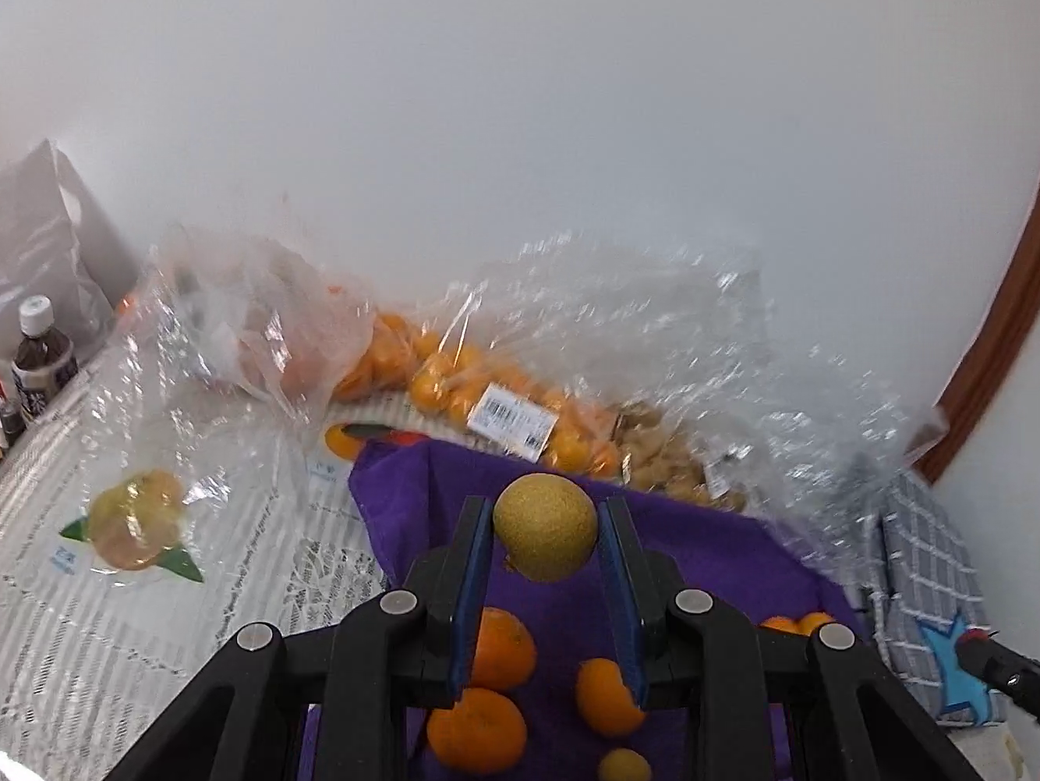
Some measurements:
<question>I'm about to grab the round yellow-brown pear. How wide is it?</question>
<answer>approximately 2.5 centimeters</answer>
<question>Which of the purple towel and the small yellow-green fruit is at the front, depth-wise?</question>
<answer>the small yellow-green fruit</answer>
